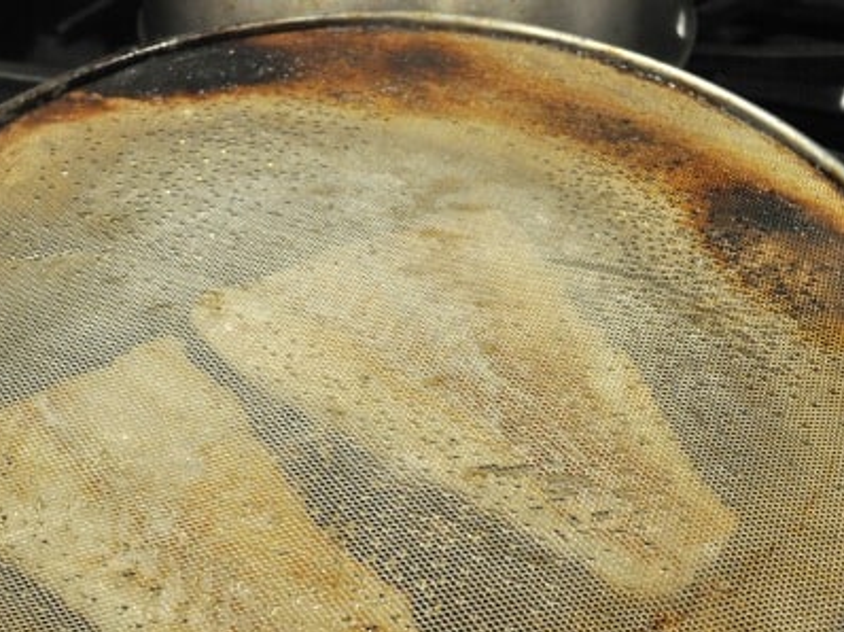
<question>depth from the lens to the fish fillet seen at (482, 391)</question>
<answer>446 mm</answer>
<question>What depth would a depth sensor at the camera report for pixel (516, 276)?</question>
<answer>474 mm</answer>
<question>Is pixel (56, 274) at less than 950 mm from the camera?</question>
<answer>yes</answer>
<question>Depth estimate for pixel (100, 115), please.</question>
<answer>521 mm</answer>
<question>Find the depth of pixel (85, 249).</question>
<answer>482 mm</answer>
